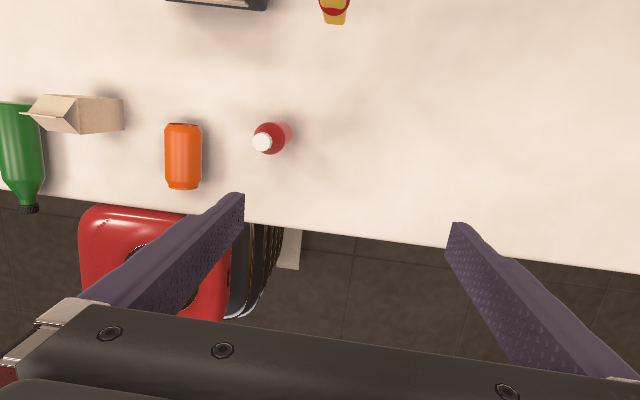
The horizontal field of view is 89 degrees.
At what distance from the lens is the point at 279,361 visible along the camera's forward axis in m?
0.07

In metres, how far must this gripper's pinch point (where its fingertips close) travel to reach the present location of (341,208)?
0.46

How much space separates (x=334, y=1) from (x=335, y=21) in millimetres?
82

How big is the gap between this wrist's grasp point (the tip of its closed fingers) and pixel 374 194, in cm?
46.0

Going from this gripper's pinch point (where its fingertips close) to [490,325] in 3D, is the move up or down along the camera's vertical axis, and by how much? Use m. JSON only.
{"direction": "down", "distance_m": 0.039}

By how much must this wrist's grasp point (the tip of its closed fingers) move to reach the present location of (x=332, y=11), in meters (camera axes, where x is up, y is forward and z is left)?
(0.222, 0.153, 0.002)

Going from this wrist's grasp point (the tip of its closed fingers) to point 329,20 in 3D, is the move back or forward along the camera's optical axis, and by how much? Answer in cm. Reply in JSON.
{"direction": "forward", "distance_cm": 20.3}

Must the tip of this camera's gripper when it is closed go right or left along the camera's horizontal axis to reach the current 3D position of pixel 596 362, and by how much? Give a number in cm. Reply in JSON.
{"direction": "right", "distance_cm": 6.3}

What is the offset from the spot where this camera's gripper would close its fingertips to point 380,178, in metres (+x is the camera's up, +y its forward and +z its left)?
(0.058, 0.440, -0.103)

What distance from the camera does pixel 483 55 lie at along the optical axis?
22.66 inches

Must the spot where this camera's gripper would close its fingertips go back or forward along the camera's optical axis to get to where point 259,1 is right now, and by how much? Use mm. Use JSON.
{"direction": "forward", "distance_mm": 296}

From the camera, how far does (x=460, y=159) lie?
0.63 meters

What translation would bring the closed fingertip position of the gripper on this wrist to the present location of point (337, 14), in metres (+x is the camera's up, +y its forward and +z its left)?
(0.224, 0.161, -0.004)

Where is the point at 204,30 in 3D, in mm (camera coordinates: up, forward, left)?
(307, 596, 209)

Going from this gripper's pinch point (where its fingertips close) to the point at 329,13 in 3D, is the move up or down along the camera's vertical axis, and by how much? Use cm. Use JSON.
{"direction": "up", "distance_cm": 22.3}

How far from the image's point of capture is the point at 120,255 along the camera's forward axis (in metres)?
0.73

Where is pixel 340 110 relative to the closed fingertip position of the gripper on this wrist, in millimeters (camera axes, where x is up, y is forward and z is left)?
(184, 410, -23)

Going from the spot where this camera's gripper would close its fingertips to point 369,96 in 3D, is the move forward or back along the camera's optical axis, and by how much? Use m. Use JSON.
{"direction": "forward", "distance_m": 0.400}

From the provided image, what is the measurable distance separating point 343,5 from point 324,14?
4.6 cm

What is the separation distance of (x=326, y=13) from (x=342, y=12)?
1.8cm
